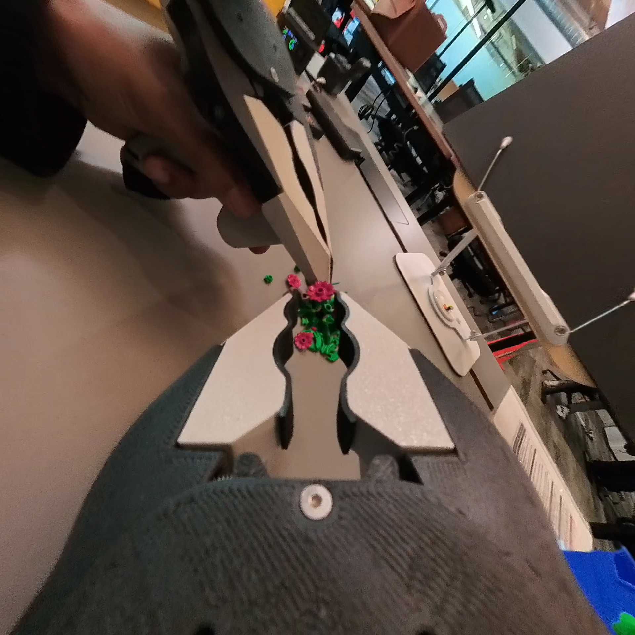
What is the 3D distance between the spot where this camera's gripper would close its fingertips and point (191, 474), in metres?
0.110

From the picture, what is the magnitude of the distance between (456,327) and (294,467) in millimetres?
401

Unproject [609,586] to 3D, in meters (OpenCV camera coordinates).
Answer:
(0.242, 0.223, 0.221)

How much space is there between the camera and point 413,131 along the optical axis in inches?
63.43

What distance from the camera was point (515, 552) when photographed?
0.149 feet

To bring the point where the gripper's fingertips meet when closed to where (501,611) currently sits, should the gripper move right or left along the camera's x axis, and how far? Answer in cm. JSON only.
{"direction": "right", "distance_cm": 2.7}

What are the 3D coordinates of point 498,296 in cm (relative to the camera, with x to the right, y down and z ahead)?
(282.5, -33.2, 414.9)

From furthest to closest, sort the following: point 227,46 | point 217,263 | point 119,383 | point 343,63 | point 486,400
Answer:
point 343,63 > point 486,400 > point 217,263 > point 119,383 > point 227,46

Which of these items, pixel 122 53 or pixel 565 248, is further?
pixel 565 248

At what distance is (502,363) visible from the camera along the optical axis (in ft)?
9.781

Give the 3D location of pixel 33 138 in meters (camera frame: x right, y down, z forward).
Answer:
(-0.159, -0.100, 0.150)

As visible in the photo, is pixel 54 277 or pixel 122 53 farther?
pixel 54 277

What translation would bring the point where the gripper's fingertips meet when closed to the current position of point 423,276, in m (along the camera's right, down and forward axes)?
(0.196, -0.062, 0.339)

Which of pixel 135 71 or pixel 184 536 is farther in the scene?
pixel 135 71

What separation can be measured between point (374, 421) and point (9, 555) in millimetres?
144

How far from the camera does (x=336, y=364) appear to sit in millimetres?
250

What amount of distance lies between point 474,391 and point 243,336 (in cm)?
45.0

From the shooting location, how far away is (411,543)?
4.5 cm

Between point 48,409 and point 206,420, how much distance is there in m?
0.106

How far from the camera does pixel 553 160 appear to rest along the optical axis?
33.2 centimetres

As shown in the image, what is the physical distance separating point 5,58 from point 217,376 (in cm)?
18.7

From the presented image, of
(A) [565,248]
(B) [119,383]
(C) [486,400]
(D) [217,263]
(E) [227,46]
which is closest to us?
(E) [227,46]

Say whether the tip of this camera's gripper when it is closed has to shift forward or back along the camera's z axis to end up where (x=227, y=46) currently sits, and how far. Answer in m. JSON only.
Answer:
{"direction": "back", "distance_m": 0.045}

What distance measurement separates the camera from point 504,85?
4637 millimetres

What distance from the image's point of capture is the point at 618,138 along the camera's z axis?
309 millimetres

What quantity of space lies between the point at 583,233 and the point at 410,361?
1.230ft

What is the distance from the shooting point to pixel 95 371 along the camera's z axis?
135 mm
